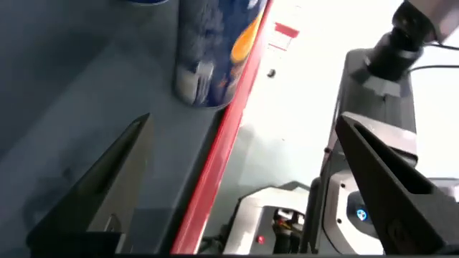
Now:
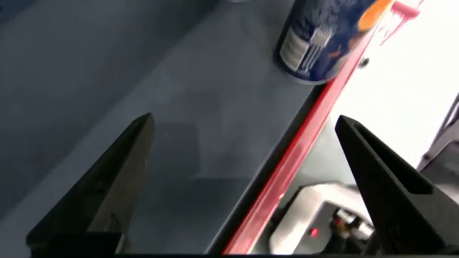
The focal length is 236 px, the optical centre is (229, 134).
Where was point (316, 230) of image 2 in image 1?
[262, 236]
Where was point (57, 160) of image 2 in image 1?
out of view
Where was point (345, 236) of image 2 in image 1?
[288, 232]
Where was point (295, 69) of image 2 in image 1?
[193, 99]
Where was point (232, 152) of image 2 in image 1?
[144, 191]
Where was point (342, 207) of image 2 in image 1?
[280, 207]
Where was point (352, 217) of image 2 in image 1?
[290, 214]
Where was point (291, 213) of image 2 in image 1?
[236, 226]
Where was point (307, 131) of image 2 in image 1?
[214, 154]
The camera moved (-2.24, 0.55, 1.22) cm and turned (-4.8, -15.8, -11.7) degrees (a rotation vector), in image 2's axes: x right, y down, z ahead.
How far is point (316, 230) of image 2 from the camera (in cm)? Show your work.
In image 1: (262, 236)
Lens distortion: small
Corrected for the turn = (262, 236) rotated by (4.8, 15.8, 11.7) degrees = (309, 231)
Disparity in x = 309 - 316 = -7 px, too small to triangulate
Depth by eye ~ 89.3 cm
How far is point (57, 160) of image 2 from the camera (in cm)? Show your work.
In image 1: out of view, so can't triangulate
Depth by eye ~ 18.1 cm
